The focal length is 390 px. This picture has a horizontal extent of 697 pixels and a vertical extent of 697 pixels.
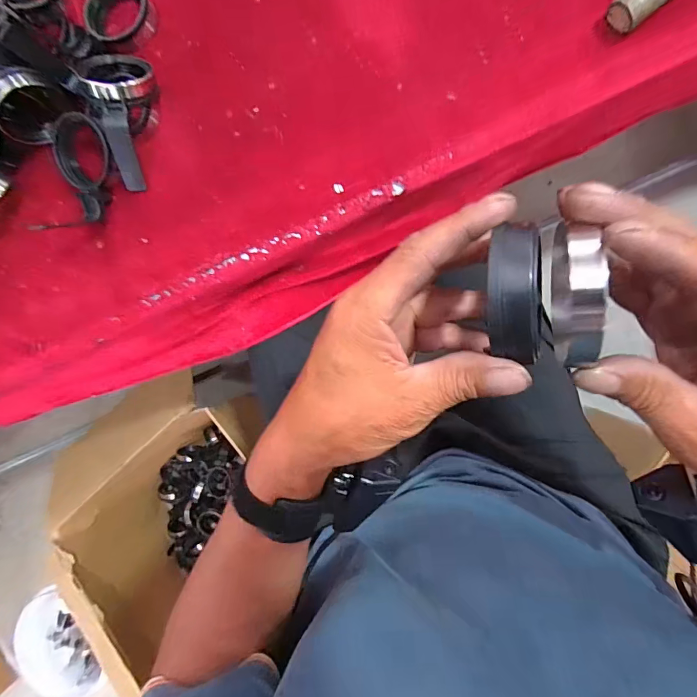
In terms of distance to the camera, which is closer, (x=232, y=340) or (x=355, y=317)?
(x=355, y=317)

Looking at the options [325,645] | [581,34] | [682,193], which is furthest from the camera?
[682,193]

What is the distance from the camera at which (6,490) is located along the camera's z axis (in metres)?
1.509

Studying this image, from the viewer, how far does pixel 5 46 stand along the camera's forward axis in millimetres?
367

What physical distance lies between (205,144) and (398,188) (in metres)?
0.210

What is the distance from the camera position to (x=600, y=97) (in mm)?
341

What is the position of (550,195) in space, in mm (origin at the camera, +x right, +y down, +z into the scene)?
(547, -416, 1035)

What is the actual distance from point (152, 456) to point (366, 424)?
41.43 inches

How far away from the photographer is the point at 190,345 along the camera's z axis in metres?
0.466

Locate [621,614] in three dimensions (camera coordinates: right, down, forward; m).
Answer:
(0.155, 0.150, 0.228)

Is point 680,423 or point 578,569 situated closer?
point 680,423

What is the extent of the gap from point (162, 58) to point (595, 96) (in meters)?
0.438

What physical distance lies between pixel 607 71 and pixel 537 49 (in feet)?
0.213

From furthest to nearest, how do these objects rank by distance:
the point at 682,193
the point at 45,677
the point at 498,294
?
the point at 45,677, the point at 682,193, the point at 498,294

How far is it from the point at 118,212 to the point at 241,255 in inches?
5.91

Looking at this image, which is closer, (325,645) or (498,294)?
(498,294)

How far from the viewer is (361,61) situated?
0.372m

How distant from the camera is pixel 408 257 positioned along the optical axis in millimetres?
181

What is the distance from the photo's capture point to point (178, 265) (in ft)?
1.347

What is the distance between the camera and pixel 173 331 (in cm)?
43.7

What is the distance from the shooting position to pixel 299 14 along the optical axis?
0.390 m

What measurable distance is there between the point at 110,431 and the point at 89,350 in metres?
0.778

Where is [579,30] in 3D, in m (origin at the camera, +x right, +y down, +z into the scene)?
(0.209, -0.287, 0.337)
